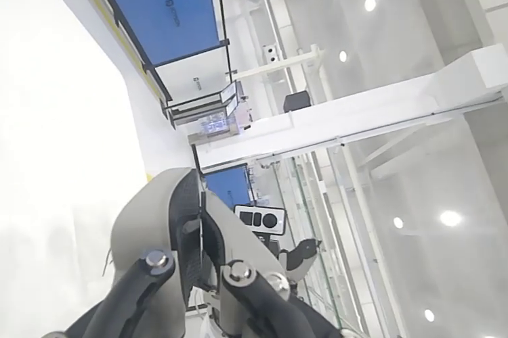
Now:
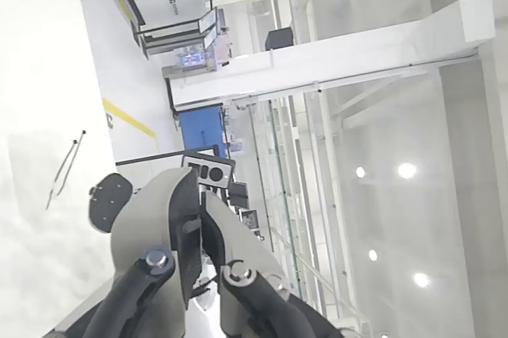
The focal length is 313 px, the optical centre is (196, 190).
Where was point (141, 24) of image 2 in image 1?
[169, 100]
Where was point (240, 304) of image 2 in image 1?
on the gripper
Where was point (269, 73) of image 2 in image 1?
[289, 132]
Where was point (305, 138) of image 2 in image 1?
[334, 192]
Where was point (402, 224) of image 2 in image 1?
[457, 279]
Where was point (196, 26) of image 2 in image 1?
[217, 97]
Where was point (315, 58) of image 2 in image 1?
[333, 115]
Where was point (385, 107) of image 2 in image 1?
[414, 157]
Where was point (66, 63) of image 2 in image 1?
[115, 140]
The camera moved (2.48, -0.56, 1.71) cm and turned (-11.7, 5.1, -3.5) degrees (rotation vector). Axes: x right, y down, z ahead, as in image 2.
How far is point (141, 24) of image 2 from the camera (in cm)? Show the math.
Same point in image 1: (169, 100)
Lens distortion: small
With the camera's turn undone = (169, 100) rotated by (11.7, -5.1, 3.5) degrees = (145, 21)
Parallax in x = 145 - 141 = 4 px, too small to triangulate
Depth ≈ 332.5 cm
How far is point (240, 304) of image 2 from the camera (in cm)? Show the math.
Same point in image 1: it moves with the camera, so can't triangulate
Depth ≈ 8.6 cm
